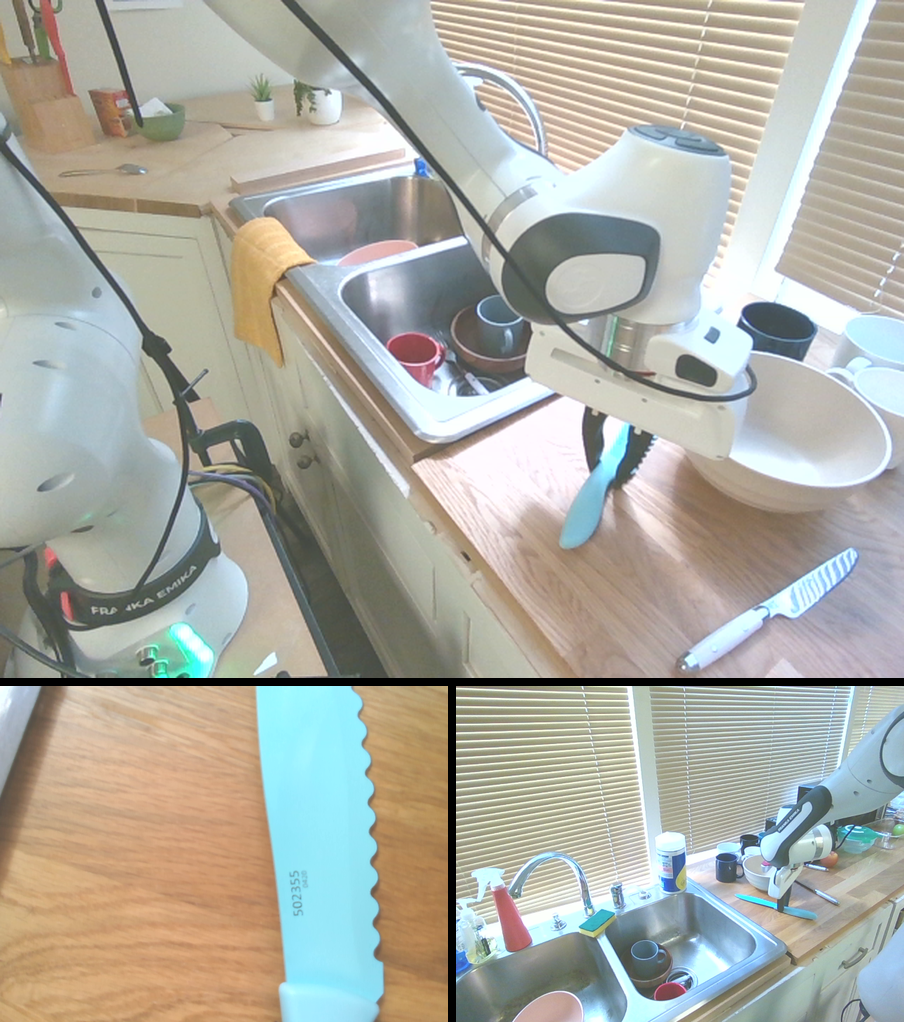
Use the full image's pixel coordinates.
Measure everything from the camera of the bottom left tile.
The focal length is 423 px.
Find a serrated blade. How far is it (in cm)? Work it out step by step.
Pixel: (323, 826)
Edge pixels: (273, 857), (376, 849)
Size in the image = √((376 − 273)² + (857 − 849)²) = 103 px
Real size ≈ 3.5 cm
Distance from the camera = focal length × real size ÷ size in the image = 423 × 3.5 ÷ 103 = 14.4 cm
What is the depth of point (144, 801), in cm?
14.4
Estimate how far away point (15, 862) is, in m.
0.143
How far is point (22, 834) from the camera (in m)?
0.143
